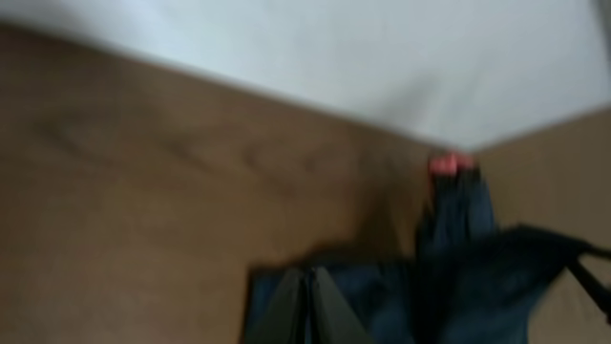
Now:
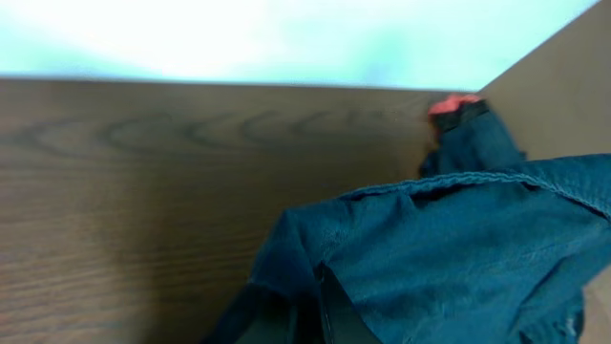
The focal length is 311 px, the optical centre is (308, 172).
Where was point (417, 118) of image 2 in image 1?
[419, 172]
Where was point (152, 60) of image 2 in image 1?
[148, 28]
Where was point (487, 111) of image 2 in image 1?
[480, 179]
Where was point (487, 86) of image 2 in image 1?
[479, 152]
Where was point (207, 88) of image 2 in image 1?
[210, 84]
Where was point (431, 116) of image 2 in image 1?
[430, 172]
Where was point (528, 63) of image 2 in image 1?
[525, 143]
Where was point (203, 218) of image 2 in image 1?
[173, 276]
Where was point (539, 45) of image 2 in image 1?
[540, 129]
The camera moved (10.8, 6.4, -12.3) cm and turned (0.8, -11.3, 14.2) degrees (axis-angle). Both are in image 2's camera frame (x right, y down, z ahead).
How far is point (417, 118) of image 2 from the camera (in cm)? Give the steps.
In image 1: (419, 172)
Lens distortion: small
With the camera's turn undone = (419, 172) rotated by (-0.8, 11.3, -14.2) degrees = (490, 139)
Parallax in x = 490 - 417 = 73 px
Pixels from centre = 490 - 308 = 182 px
Depth = (focal length * move right - pixels from centre * move ahead) / parallax = (311 * 10.8 - 182 * (-12.3)) / 73 = (3358.8 - (-2238.6)) / 73 = 5597.4 / 73 = 76.7 cm
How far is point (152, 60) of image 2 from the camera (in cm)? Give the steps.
In image 1: (148, 28)
Lens distortion: small
With the camera's turn undone = (148, 28) rotated by (-0.8, 11.3, -14.2) degrees = (193, 78)
Parallax in x = 193 - 152 = 41 px
Pixels from centre = 193 - 308 = -115 px
Depth = (focal length * move right - pixels from centre * move ahead) / parallax = (311 * 10.8 - (-115) * (-12.3)) / 41 = (3358.8 - 1414.5) / 41 = 1944.3 / 41 = 47.4 cm
